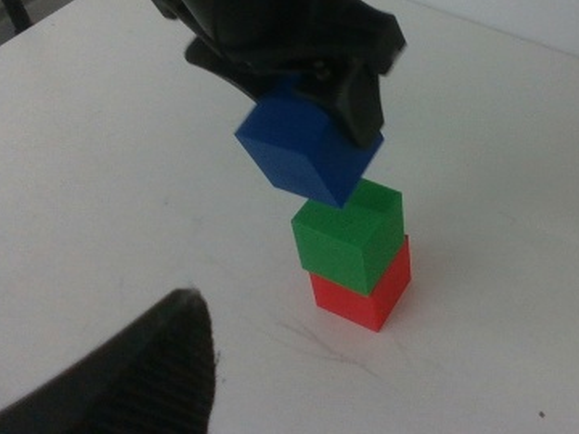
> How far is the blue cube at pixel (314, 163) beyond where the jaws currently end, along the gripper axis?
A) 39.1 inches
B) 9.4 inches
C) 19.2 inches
B
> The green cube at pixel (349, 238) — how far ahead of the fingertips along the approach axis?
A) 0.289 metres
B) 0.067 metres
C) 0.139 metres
A
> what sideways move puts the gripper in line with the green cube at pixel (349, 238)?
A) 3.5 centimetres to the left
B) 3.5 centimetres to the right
A
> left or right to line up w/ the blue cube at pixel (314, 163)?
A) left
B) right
A
